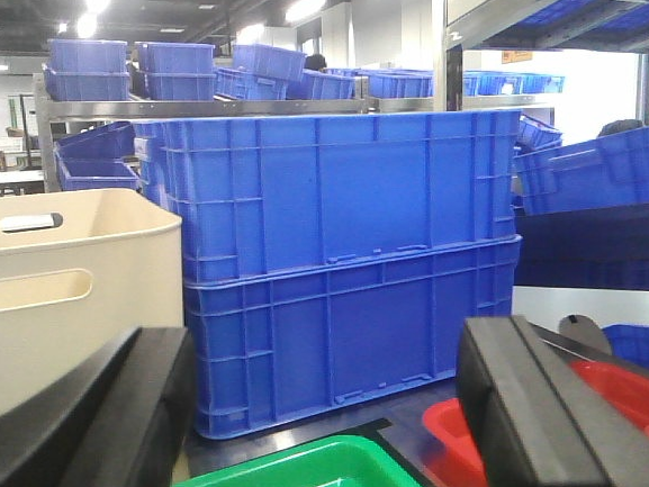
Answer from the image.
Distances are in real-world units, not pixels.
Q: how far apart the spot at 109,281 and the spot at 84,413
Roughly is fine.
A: ~40 cm
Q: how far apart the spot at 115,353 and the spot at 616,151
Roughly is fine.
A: ~96 cm
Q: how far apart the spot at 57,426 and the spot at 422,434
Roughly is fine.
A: ~54 cm
